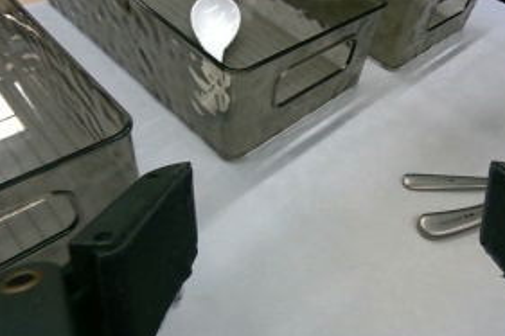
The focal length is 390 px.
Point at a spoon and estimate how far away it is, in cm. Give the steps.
Position in the image: (214, 11)
Edge pixels: (190, 10), (234, 34)
Apparent span = sqrt((234 - 190)^2 + (34 - 10)^2) = 50 px
True span: about 4.5 cm
Depth = focal length * true span / apparent span = 390 * 4.5 / 50 = 35.1 cm
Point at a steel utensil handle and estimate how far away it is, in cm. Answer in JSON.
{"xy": [419, 182], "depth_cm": 27.7}
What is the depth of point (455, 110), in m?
0.34
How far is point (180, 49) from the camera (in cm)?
22.9
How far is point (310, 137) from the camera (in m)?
0.29
